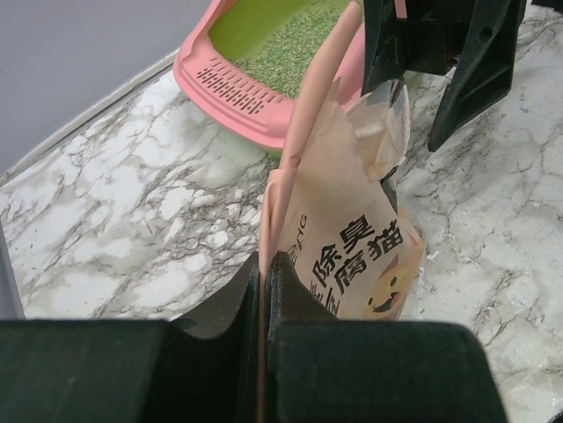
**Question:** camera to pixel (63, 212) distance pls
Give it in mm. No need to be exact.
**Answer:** Roughly 541 millimetres.

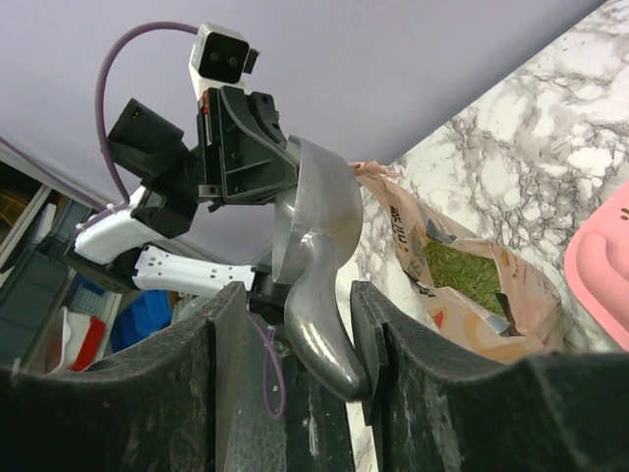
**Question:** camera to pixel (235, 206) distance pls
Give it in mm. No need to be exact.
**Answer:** Roughly 901 millimetres.

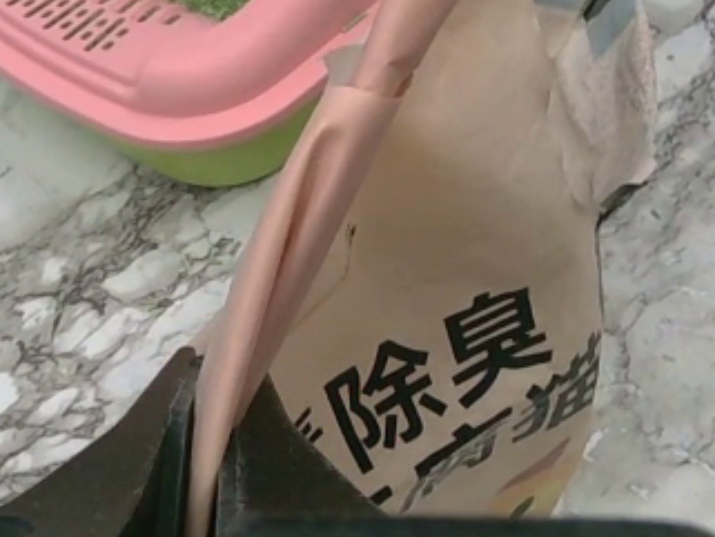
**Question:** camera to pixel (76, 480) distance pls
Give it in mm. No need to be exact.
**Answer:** Roughly 86 millimetres.

